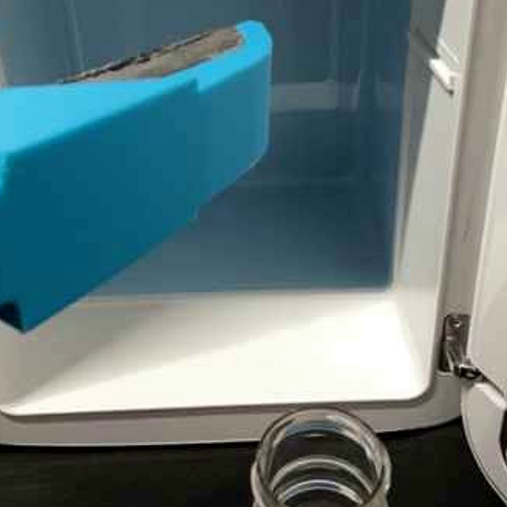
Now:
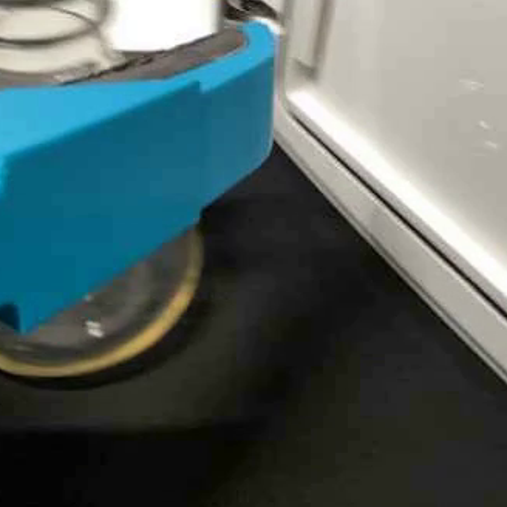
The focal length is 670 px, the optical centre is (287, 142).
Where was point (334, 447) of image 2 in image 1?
out of view
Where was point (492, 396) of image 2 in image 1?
out of view
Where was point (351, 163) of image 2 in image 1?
out of view
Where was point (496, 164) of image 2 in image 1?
out of view
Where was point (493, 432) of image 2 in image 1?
out of view
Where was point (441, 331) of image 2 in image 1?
out of view
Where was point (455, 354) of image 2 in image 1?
out of view
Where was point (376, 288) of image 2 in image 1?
out of view
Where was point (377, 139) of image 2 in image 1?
out of view
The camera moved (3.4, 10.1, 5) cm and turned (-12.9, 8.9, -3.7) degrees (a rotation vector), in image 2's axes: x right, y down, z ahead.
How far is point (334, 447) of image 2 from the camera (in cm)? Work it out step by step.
Match in image 1: out of view, so can't triangulate
Depth ≈ 19.8 cm
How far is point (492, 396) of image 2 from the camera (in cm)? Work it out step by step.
Match in image 1: out of view, so can't triangulate
Depth ≈ 21.9 cm
